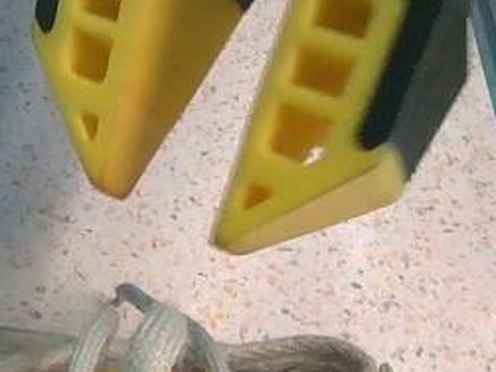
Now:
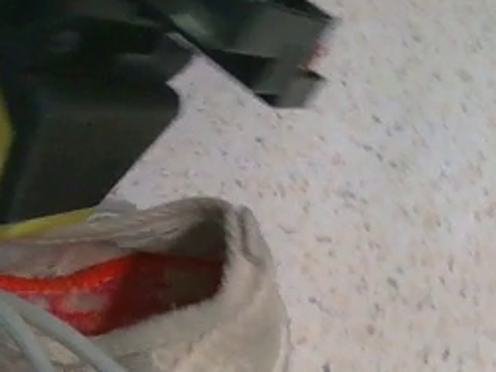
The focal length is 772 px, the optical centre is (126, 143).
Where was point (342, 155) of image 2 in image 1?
hidden
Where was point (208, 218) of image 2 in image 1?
moved
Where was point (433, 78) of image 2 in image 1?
hidden
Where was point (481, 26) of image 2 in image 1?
hidden
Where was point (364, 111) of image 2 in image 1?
hidden
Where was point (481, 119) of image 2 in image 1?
hidden
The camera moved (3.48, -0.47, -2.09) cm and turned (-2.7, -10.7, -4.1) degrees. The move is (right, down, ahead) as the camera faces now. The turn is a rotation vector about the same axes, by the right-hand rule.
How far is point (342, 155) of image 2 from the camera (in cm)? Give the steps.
Same point in image 1: hidden, so can't triangulate
Estimated depth ≈ 33.2 cm
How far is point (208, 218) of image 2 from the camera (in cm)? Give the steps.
Same point in image 1: it moved, so can't triangulate
Estimated depth ≈ 20.8 cm
